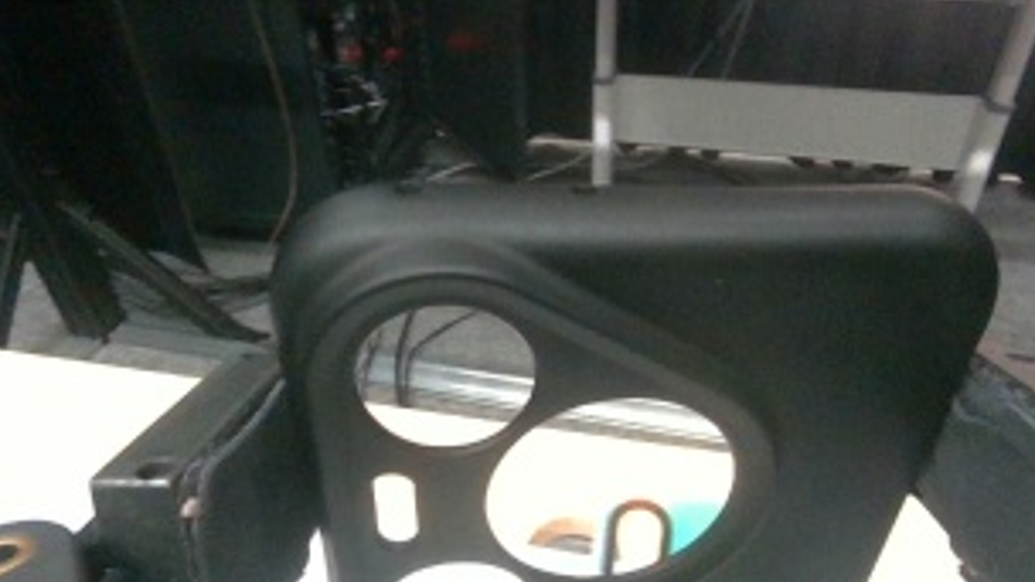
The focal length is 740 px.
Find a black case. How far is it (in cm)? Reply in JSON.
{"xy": [771, 308], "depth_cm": 7.6}
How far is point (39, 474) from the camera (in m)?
0.41
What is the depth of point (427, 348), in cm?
148.9
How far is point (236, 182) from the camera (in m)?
1.45
